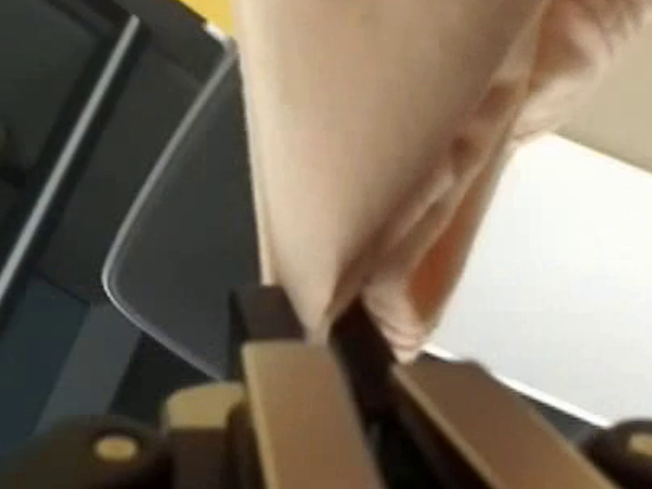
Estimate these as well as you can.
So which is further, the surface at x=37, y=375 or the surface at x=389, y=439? the surface at x=37, y=375
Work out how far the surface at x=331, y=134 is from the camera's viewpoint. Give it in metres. 0.160 metres
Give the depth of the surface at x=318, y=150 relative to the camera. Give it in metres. 0.161 metres
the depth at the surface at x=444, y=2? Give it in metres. 0.159 metres
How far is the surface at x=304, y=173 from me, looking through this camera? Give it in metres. 0.161 metres
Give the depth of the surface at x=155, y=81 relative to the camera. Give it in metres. 3.723 metres
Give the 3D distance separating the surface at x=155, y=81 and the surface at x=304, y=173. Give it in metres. 3.637 metres
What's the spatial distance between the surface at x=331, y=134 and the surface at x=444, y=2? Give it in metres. 0.022 metres
